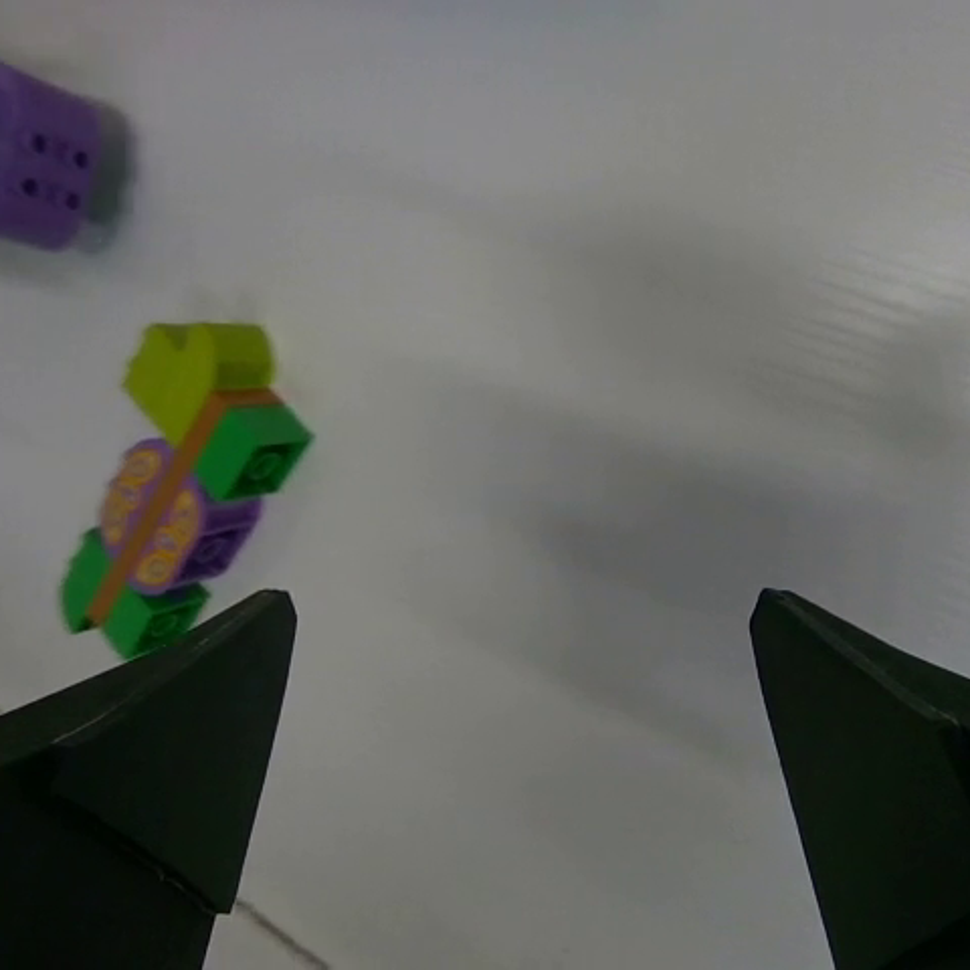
**Suppose a robot must pull the yellow-green lego @ <182, 362>, not push it, so it ends up further off-centre in the image. Which side of the yellow-green lego @ <182, 362> should the gripper hold, right or left?**
Left

**Scanning the photo from left to right, which object comes up first: the purple brick @ <29, 140> or the yellow-green lego @ <182, 362>?**
The purple brick

**Suppose the purple brick @ <29, 140> is pushed on its right side, camera view. Does it slide toward the green brick @ <253, 449>?**
No

**Pulling a blind down over this picture from the top, which disappears first: the purple brick @ <29, 140> or the green brick @ <253, 449>?**
The purple brick

